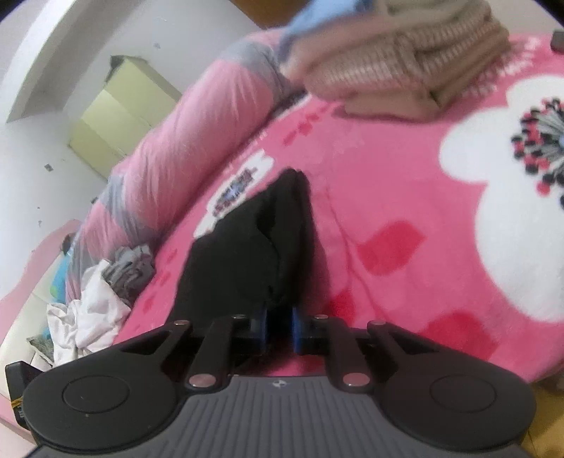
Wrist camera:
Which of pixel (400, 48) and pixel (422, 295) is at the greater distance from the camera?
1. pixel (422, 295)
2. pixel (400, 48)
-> 2.
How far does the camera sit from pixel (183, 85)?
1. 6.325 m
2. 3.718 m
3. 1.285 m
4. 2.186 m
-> 4.
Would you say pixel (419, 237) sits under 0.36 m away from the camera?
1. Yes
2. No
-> 1.
